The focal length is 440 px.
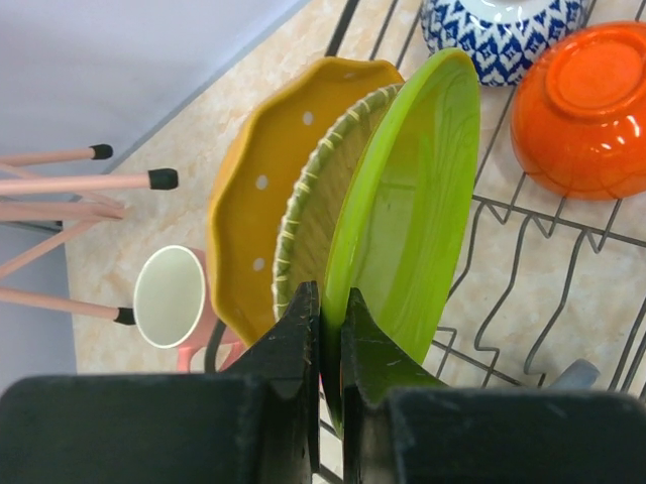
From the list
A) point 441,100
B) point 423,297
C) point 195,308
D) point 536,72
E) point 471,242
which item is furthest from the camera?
point 195,308

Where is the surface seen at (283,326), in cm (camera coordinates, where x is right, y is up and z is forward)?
(-0.9, -2.0, 10.4)

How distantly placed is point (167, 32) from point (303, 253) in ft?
1.325

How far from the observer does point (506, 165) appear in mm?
329

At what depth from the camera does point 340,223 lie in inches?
4.33

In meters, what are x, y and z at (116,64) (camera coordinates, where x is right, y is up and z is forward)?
(-0.240, 0.207, 0.507)

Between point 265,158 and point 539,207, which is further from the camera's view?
point 539,207

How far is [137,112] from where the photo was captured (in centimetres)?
57.8

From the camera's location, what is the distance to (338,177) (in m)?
0.216

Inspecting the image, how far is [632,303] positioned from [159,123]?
56.4cm

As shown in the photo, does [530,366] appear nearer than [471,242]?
Yes

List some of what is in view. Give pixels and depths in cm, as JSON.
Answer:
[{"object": "glossy lime green plate", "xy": [405, 202], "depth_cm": 18.6}]

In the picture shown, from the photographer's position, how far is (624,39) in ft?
0.759

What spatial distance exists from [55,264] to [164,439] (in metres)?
0.715

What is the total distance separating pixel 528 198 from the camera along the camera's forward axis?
0.316 meters

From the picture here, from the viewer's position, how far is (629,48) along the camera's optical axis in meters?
0.229

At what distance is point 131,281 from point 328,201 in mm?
404

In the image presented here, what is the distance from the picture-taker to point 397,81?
25.6 centimetres
